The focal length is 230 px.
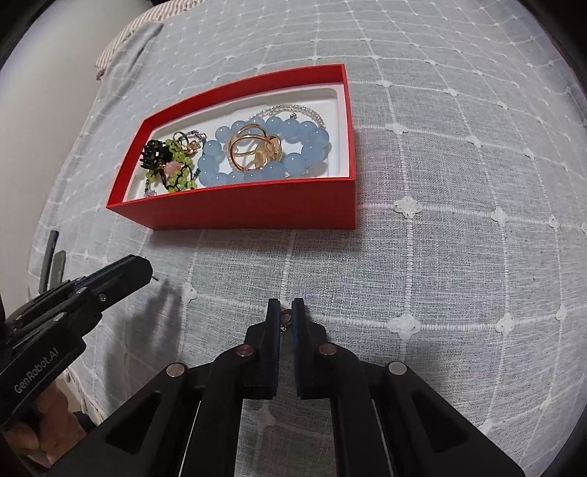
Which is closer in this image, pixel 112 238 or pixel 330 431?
pixel 330 431

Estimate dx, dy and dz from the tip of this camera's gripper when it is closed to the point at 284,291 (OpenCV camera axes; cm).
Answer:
(-0.3, -1.0, 0.2)

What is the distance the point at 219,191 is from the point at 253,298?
0.07 meters

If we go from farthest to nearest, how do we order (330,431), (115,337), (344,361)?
1. (115,337)
2. (330,431)
3. (344,361)

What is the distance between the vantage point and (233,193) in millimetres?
102

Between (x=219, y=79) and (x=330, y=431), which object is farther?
(x=219, y=79)

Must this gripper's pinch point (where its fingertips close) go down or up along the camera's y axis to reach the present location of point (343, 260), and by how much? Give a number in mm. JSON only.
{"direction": "up", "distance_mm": 29}

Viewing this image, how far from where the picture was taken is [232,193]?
0.340ft

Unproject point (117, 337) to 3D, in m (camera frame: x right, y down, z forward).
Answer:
(-0.164, 0.087, 0.159)

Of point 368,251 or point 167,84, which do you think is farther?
point 167,84

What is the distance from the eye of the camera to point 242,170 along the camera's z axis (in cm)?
11.5

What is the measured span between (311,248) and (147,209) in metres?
0.11

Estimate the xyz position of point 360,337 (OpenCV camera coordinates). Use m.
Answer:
(0.039, 0.048, 0.109)

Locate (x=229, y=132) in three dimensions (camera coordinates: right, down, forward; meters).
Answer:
(-0.037, -0.074, 0.129)

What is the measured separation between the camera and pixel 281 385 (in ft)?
0.37

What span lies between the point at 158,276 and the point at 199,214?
7.1 centimetres

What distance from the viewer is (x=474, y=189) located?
4.35 inches

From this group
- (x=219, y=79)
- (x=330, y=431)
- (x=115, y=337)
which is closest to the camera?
(x=330, y=431)

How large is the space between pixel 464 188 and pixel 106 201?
0.39 metres

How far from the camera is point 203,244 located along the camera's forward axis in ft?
0.52

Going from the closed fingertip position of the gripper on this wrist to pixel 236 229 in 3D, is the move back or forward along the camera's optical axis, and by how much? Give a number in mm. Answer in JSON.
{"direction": "forward", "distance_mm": 26}

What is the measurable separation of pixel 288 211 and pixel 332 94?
83mm

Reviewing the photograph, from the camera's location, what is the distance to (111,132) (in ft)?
1.13

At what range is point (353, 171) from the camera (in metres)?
0.08

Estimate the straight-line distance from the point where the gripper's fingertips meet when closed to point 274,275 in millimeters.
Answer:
22

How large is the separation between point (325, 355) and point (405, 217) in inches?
3.65

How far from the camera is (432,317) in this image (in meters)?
0.10
